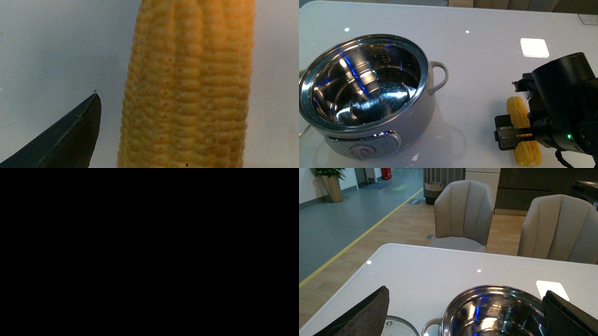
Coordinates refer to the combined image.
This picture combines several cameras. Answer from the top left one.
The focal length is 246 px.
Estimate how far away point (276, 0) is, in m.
0.121
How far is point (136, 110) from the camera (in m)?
0.085
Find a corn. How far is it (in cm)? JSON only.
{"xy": [190, 53], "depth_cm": 7.6}
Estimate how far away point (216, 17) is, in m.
0.076
